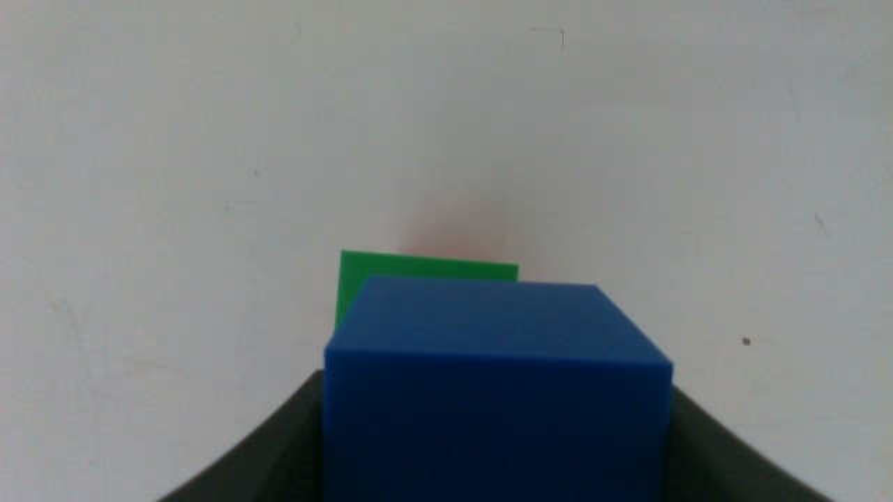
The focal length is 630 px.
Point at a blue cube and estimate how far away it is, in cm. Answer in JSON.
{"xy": [497, 395], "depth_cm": 9.6}
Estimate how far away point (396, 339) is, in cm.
10.2
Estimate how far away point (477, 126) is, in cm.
27.6
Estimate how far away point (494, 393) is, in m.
0.096
